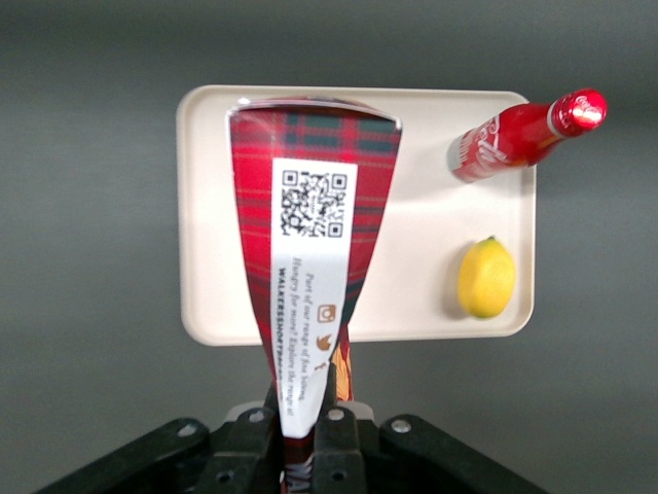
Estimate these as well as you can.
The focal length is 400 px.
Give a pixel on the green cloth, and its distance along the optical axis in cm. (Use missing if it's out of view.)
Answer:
missing
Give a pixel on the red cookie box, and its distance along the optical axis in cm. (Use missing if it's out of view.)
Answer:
x=309, y=247, 10.1 centimeters
